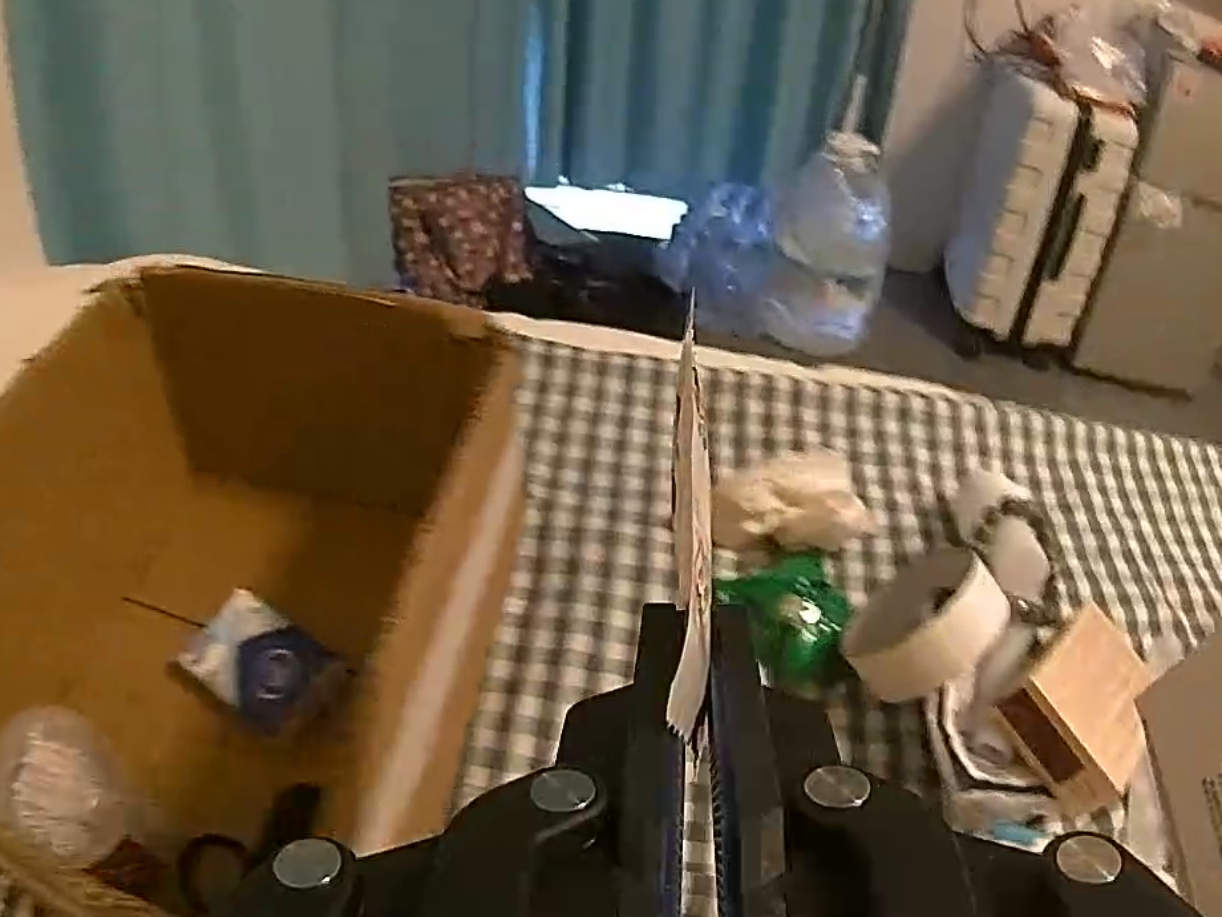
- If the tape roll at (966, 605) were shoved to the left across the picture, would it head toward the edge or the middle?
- the middle
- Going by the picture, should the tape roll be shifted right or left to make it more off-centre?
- right
